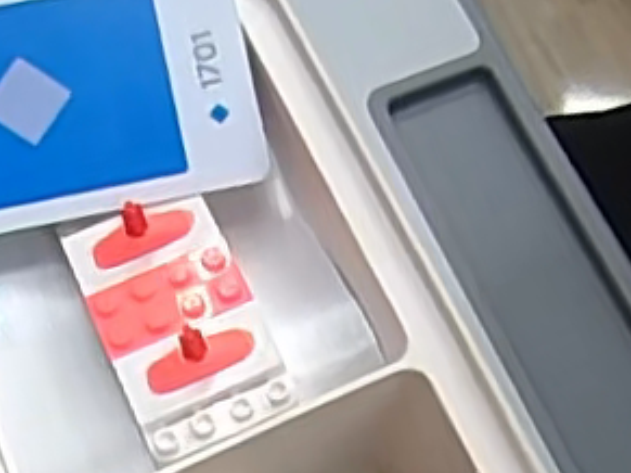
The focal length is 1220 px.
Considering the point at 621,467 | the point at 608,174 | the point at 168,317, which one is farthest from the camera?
the point at 608,174

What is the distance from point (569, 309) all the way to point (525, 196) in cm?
3.5

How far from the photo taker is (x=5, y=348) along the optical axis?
0.859 feet

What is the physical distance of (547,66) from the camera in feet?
3.825

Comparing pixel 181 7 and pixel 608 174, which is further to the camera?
pixel 608 174

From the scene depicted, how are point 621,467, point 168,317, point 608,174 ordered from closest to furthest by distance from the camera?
point 168,317 → point 621,467 → point 608,174

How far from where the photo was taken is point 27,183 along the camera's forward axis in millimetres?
258

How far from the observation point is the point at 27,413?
10.02 inches

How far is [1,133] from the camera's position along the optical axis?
0.259 m

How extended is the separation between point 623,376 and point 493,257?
4.9 centimetres

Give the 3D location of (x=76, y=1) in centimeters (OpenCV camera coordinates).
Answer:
(-5.2, -5.1, 26.5)

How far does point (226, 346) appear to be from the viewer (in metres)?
0.244

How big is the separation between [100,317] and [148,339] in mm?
11

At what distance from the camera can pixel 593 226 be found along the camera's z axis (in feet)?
1.205

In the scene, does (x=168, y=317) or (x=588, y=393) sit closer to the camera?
(x=168, y=317)

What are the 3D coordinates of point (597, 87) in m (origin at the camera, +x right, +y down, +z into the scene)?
(0.271, -0.143, 1.192)

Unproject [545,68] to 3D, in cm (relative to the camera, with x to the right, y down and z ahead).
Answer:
(21.6, -15.8, 116.5)

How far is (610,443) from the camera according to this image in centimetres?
33.8

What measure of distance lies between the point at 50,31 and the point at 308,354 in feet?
0.310

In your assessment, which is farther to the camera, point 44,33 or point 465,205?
point 465,205

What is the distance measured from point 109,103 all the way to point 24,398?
66 millimetres

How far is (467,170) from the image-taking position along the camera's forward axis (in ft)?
1.191

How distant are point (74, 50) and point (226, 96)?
35mm
